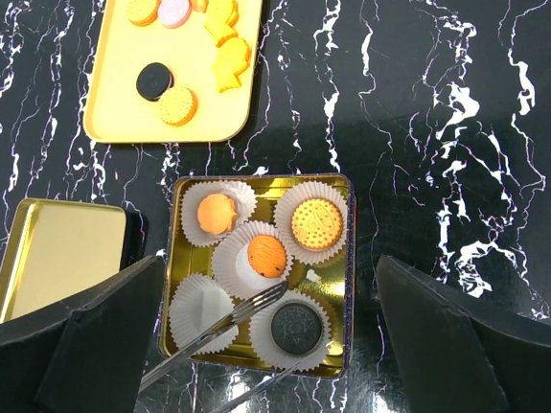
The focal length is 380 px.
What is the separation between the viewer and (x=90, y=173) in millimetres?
464

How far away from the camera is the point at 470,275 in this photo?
324 millimetres

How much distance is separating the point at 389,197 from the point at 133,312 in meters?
0.288

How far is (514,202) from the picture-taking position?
0.326 meters

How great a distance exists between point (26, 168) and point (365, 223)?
1.467ft

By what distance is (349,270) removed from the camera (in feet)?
1.005

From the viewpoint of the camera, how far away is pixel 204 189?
14.96 inches

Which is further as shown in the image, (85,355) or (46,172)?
(46,172)

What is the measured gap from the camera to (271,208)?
366 millimetres

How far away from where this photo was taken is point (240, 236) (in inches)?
14.38

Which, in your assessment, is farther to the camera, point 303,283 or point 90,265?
point 90,265

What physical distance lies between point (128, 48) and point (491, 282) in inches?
19.22

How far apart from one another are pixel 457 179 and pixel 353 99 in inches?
5.11

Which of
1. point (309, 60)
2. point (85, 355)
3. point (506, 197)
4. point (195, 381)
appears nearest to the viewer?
point (85, 355)

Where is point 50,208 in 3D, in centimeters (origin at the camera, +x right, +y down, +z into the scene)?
(-28.6, 0.2, 47.1)

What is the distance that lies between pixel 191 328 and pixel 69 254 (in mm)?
200

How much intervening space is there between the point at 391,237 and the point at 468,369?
10.96 inches

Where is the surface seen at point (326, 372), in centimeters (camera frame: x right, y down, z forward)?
(4.1, 13.3, 29.8)

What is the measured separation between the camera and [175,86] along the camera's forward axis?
1.433 feet

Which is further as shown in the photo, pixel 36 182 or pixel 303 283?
pixel 36 182

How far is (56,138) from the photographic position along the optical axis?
1.617 feet

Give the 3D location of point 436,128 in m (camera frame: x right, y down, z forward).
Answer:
(0.153, -0.074, 0.358)

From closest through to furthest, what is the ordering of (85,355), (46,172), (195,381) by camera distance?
(85,355) → (195,381) → (46,172)
